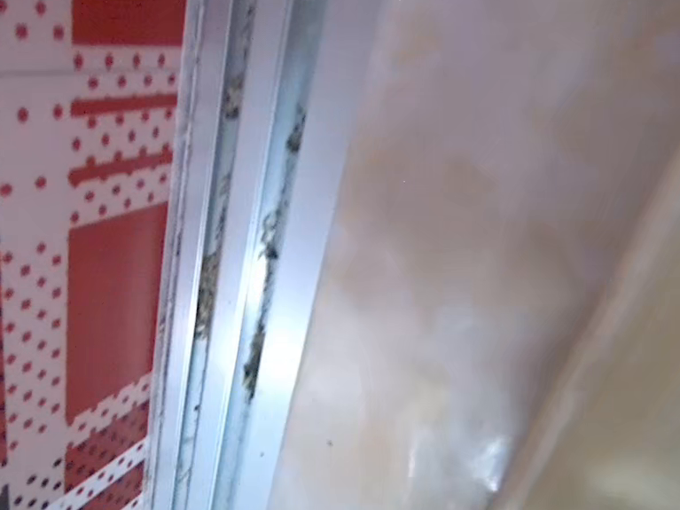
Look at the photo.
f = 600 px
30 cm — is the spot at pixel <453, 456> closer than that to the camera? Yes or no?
yes
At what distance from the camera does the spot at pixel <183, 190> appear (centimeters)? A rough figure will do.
20
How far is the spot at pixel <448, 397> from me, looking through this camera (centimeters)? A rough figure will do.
12
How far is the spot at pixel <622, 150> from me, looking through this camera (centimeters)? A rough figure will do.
10
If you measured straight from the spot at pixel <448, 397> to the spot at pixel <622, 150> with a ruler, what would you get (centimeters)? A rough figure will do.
5
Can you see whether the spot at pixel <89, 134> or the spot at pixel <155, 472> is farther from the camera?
spot at pixel <155, 472>
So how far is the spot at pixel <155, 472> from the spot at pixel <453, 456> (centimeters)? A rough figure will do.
17
